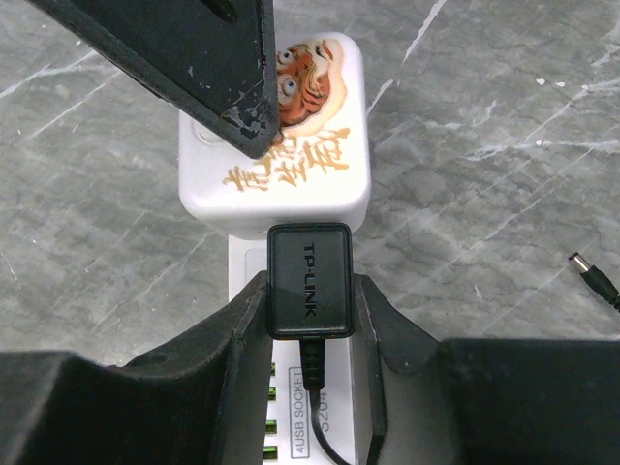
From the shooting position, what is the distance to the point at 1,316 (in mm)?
209

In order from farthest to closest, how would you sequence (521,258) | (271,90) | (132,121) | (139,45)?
(132,121)
(521,258)
(271,90)
(139,45)

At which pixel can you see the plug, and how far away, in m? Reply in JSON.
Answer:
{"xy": [307, 269], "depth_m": 0.126}

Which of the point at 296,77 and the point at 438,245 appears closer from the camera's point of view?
the point at 296,77

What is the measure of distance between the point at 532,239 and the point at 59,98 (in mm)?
257

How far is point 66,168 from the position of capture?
0.222 meters

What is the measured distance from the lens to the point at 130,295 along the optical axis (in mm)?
208

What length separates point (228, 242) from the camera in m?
0.210

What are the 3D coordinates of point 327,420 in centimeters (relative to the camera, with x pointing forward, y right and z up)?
(18.0, 0.8, -8.1)

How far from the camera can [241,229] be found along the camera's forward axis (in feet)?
0.476

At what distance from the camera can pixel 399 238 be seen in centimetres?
20.6

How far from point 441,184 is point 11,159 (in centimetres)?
22.2

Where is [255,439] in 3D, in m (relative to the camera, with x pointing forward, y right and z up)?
(0.095, -0.012, -0.046)

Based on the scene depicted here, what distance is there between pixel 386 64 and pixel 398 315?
0.167 m

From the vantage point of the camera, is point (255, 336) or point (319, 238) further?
point (319, 238)

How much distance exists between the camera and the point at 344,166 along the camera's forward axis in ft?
0.388

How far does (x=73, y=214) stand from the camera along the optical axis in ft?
0.713

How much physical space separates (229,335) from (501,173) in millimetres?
174
